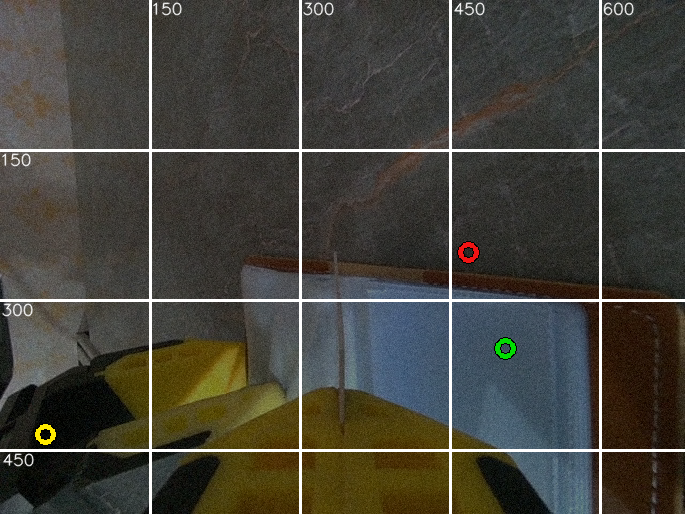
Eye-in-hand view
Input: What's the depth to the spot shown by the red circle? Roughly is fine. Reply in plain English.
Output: 11 centimetres or so.
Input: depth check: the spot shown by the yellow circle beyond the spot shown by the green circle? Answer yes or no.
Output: Yes.
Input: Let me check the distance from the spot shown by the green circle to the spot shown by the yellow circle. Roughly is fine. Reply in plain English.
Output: Best guess: 16 centimetres.
